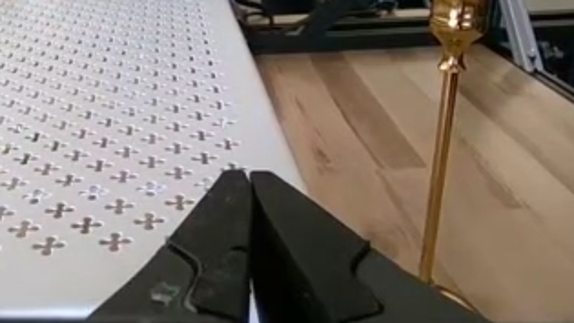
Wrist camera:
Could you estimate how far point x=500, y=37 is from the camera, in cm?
80.7 cm.
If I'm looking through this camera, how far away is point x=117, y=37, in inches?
11.8 in.
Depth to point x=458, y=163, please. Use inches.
20.4 in.
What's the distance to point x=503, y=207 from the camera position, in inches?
18.1 in.
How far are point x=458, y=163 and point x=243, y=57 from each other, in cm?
29.9 cm.
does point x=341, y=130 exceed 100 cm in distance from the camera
No.
